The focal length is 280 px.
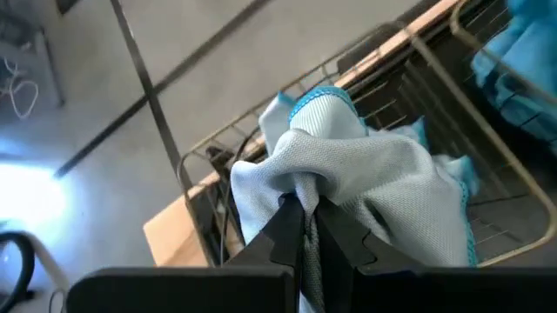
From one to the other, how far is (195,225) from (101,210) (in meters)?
1.64

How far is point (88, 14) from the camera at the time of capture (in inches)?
84.45

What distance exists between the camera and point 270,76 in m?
1.42

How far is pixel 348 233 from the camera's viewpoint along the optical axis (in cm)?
7.3

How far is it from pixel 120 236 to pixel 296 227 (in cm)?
184.6

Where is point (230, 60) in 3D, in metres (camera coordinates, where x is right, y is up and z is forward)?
(-0.277, 0.540, 1.535)

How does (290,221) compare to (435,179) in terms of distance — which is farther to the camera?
(435,179)

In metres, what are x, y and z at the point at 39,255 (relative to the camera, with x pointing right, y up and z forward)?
(-1.622, -0.644, 1.874)

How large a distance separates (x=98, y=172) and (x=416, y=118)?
1953mm

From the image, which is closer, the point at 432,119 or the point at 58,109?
the point at 432,119

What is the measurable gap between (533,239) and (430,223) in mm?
281

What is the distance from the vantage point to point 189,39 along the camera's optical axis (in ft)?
5.53

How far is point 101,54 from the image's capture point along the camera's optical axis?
78.23 inches

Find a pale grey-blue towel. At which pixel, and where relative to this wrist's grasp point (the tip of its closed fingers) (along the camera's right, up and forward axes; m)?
(365, 173), offset (0.022, 0.014, -0.002)

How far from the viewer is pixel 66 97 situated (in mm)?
2052

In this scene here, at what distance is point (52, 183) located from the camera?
6.392ft

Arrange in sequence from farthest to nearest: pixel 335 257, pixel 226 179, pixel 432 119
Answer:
pixel 226 179 → pixel 432 119 → pixel 335 257

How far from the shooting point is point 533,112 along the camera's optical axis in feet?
0.87
